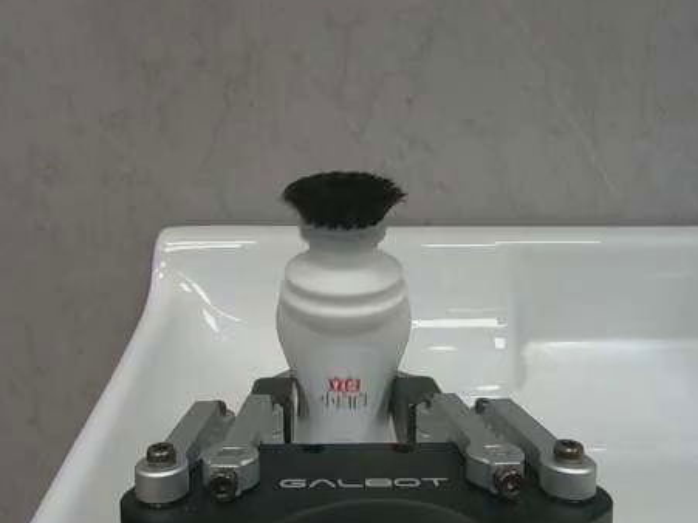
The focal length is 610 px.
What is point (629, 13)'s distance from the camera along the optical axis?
34.5 centimetres

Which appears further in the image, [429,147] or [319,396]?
[429,147]

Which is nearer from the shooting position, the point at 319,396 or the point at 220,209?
the point at 319,396

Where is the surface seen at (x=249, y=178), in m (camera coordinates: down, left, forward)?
(-0.051, 0.061, 0.369)

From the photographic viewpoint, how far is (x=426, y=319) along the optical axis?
1.173ft

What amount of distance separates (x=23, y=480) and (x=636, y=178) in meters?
0.487

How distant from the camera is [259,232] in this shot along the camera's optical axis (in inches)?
14.45

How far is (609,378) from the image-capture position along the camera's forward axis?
36.2 centimetres

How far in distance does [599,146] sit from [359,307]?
0.836ft

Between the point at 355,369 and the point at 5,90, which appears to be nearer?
the point at 355,369

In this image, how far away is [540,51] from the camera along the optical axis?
35.0 centimetres

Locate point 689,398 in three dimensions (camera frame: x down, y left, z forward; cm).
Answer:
(7.6, -18.9, 35.0)

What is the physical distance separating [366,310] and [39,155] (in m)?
0.270

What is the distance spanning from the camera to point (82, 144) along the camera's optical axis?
0.356 metres

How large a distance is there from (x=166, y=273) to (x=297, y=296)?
0.178m

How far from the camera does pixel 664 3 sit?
34.5 centimetres

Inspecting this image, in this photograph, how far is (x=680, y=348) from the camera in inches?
15.23

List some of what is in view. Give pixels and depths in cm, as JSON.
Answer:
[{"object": "bottle", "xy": [344, 297], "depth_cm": 18.3}]
